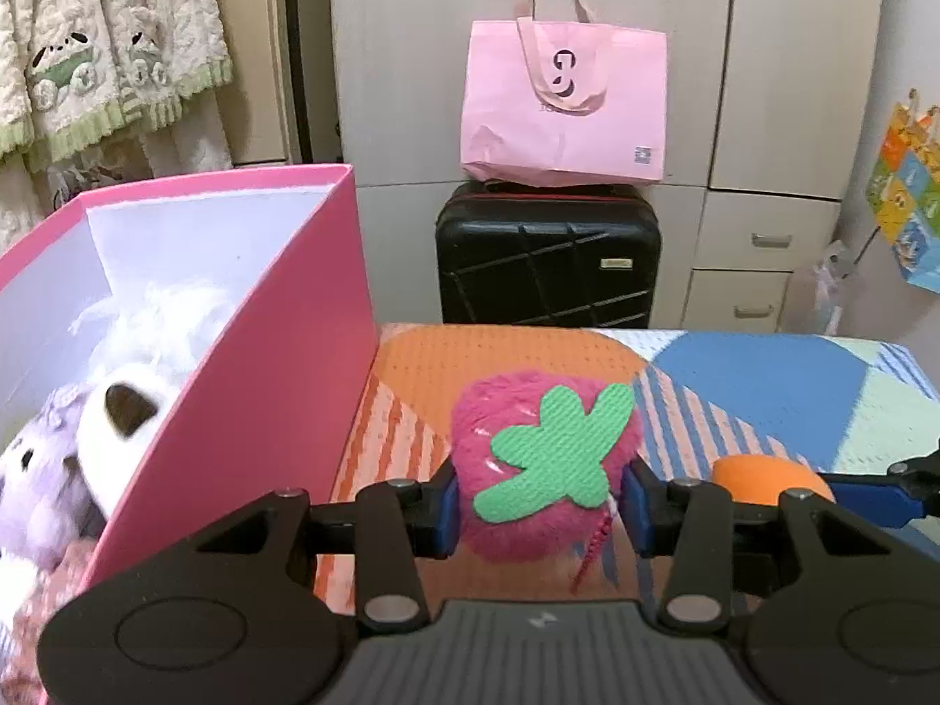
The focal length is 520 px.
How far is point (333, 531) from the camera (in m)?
0.089
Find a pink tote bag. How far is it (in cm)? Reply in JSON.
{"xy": [567, 107], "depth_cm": 73.5}
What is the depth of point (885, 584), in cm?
5.5
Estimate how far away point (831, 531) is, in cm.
7.9
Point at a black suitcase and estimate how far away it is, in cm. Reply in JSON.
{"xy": [548, 258], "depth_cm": 77.5}
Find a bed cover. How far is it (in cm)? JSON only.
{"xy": [774, 382], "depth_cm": 28.3}
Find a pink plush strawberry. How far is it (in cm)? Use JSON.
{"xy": [518, 409], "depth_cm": 14.0}
